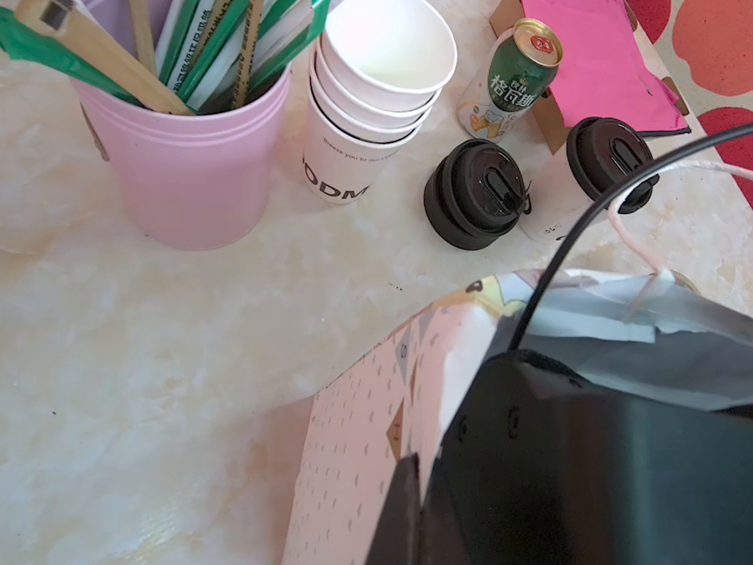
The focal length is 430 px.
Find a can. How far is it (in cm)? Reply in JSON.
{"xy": [511, 82], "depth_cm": 41.1}
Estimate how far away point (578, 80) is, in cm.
50.2
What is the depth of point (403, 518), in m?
0.073
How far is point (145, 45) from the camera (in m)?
0.243
